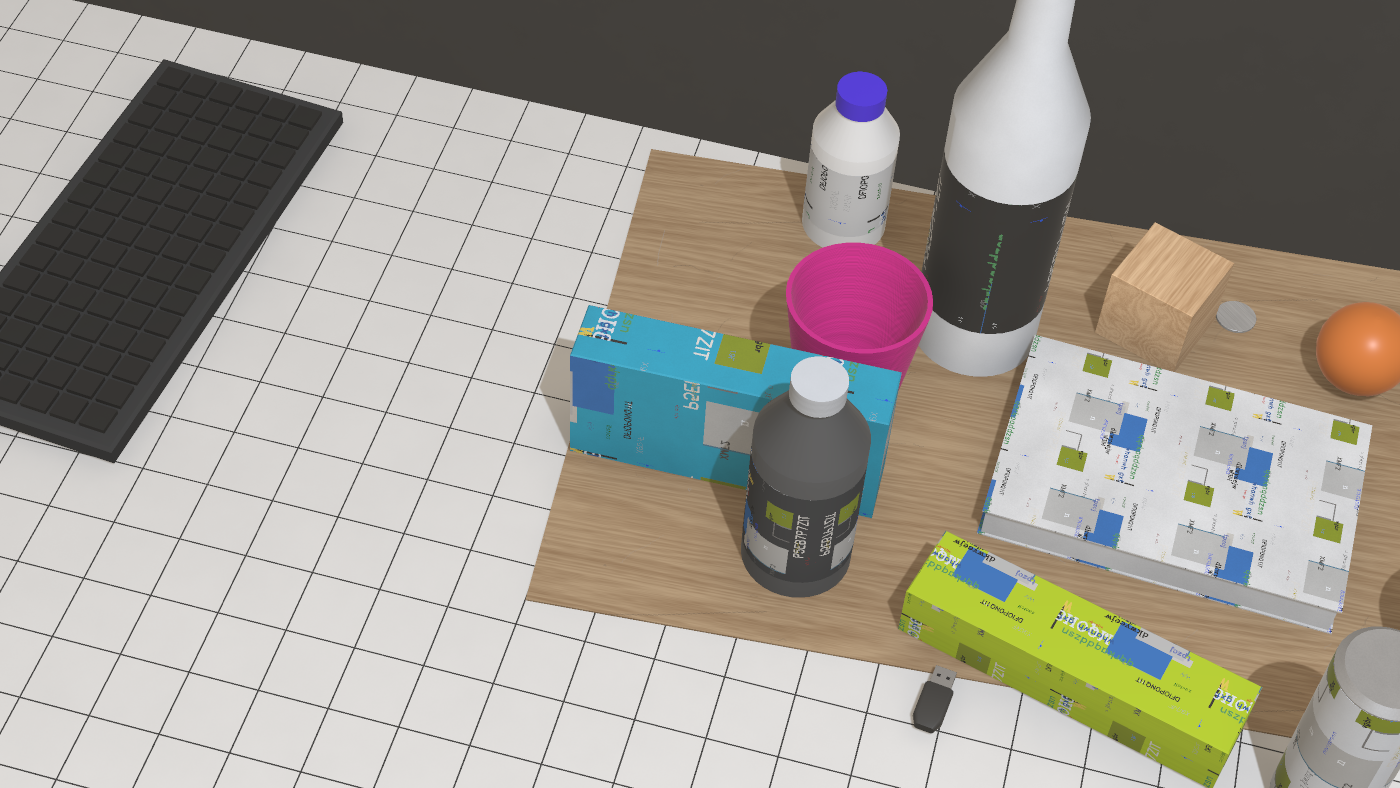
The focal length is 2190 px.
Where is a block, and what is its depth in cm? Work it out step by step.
Location: (1163, 297)
Endpoints: (1134, 353), (1191, 241)
Size in the image = √((1191 - 1134)² + (353 - 241)²) = 126 px
Real size ≈ 7.5 cm
Depth = focal length × real size / size in the image = 2190 × 7.5 / 126 = 130.4 cm
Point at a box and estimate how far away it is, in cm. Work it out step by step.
Location: (1078, 658)
Endpoints: (915, 577), (1237, 738)
Size in the image = √((1237 - 915)² + (738 - 577)²) = 360 px
Real size ≈ 18.7 cm
Depth = focal length × real size / size in the image = 2190 × 18.7 / 360 = 113.8 cm
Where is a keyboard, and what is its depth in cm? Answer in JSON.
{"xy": [146, 251], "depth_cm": 134.3}
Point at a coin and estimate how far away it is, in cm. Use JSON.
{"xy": [1236, 317], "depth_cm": 136.5}
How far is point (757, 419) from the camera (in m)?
1.160
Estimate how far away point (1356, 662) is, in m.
1.054
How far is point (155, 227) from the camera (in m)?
1.354
